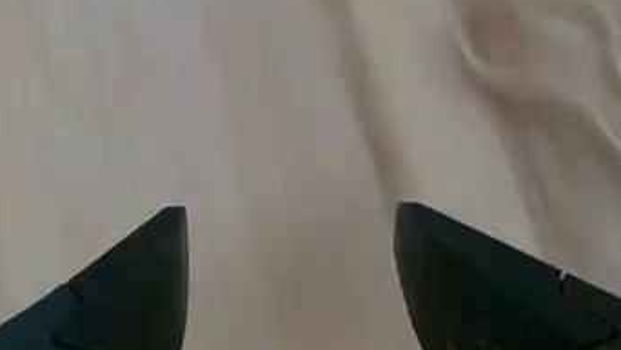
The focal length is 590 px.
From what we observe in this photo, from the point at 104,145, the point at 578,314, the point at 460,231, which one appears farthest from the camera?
the point at 104,145

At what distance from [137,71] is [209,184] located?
52 mm

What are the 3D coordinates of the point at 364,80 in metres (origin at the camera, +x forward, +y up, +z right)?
(0.221, 0.035, 0.019)

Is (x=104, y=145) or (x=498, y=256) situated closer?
(x=498, y=256)

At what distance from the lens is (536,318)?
0.070 metres

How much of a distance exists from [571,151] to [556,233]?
0.098ft

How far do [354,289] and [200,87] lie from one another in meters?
0.091

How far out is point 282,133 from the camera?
0.215 m

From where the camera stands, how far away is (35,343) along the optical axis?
0.058m

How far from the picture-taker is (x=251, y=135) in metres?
0.214

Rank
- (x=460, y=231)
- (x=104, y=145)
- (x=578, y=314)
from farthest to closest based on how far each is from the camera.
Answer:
(x=104, y=145) > (x=460, y=231) > (x=578, y=314)

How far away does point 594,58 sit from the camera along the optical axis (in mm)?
229

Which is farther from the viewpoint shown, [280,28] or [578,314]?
[280,28]

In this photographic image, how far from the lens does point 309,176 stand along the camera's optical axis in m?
0.213

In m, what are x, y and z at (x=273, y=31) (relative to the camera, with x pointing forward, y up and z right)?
(0.222, 0.055, -0.015)

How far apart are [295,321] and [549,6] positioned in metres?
0.152

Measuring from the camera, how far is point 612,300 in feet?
0.244

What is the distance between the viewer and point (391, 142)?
0.217 metres

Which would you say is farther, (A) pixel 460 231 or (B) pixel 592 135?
(B) pixel 592 135

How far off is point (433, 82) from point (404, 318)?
0.085 meters

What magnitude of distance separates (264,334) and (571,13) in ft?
0.540

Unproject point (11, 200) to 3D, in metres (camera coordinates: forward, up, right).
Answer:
(0.203, -0.010, -0.109)

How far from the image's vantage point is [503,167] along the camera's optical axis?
21.9 cm
